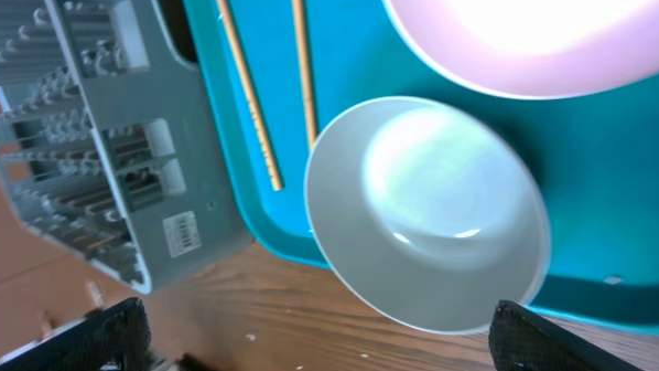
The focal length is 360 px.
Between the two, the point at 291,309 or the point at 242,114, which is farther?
the point at 291,309

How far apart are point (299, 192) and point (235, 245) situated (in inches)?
3.49

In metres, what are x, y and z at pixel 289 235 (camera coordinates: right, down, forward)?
(-0.034, 0.042, 0.300)

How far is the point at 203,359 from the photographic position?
537 mm

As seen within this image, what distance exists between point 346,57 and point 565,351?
183mm

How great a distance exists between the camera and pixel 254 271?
1.204ft

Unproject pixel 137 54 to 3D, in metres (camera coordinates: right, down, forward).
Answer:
(-0.136, -0.092, 0.247)

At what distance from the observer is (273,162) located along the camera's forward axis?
27.8cm

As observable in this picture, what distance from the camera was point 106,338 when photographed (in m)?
0.075

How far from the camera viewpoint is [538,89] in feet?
0.398

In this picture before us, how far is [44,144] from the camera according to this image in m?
0.563

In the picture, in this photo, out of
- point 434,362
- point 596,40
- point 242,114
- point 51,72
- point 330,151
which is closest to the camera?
point 596,40

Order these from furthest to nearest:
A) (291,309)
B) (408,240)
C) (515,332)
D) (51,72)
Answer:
1. (51,72)
2. (291,309)
3. (408,240)
4. (515,332)

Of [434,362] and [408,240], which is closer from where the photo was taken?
[408,240]

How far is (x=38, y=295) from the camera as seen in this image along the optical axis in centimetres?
73.6

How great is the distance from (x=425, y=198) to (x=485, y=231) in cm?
3.6

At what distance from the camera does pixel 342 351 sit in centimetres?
32.0

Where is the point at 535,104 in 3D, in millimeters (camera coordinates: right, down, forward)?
(92, -37, 163)

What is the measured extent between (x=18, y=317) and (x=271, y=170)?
0.792 metres

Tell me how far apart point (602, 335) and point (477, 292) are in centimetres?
6.6

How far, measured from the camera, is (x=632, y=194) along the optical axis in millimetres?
154

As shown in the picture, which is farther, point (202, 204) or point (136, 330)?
point (202, 204)

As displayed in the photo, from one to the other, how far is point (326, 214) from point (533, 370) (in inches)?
5.59
